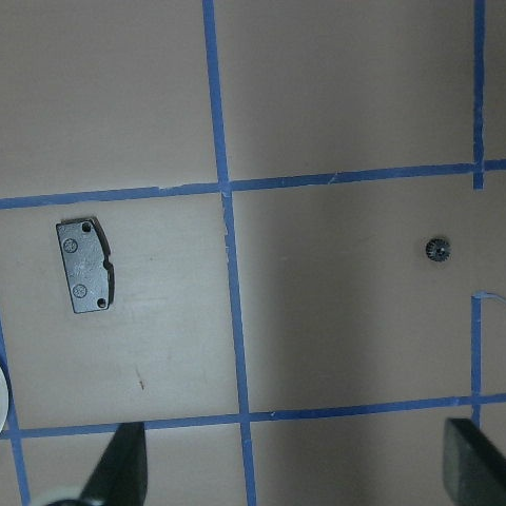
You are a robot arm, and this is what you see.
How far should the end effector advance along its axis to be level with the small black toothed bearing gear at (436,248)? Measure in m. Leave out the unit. 0.317
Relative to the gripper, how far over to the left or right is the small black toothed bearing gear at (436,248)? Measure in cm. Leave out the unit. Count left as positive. -16.1
